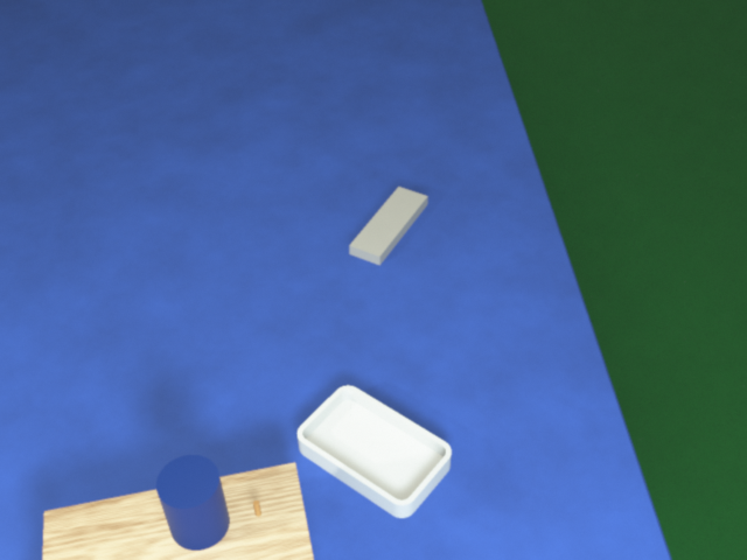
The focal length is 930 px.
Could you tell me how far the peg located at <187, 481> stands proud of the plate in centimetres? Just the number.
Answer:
4.9
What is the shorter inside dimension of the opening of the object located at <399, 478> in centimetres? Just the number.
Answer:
5.6
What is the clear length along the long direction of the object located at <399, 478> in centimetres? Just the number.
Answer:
9.6
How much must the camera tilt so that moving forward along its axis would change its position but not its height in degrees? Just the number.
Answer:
45
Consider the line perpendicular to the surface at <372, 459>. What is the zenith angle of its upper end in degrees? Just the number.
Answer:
0
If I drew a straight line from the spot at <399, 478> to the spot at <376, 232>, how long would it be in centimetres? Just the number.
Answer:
25.7
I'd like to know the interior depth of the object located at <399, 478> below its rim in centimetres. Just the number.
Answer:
1.3
